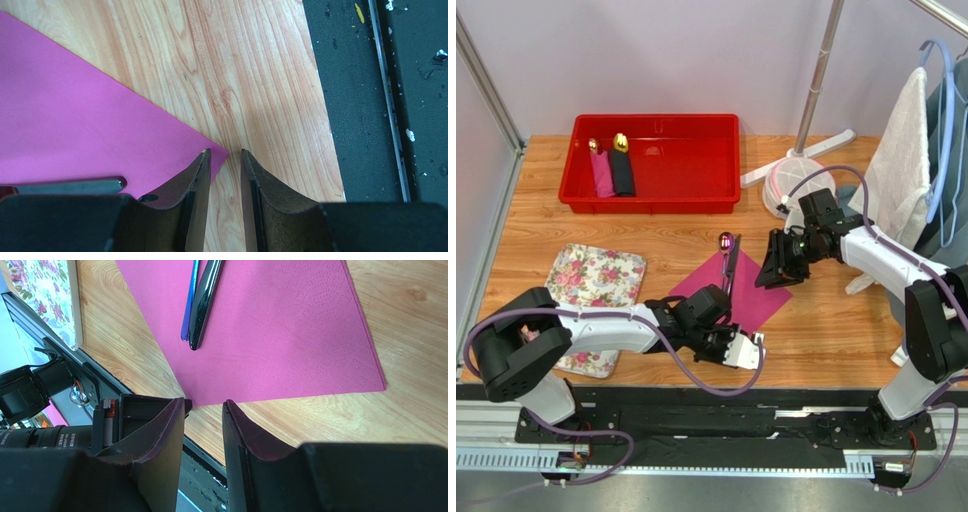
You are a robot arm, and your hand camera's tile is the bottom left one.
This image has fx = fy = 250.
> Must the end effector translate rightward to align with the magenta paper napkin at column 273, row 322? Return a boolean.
true
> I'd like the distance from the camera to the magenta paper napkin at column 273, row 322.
about 18.6 cm
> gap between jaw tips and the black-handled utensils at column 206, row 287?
about 10.3 cm
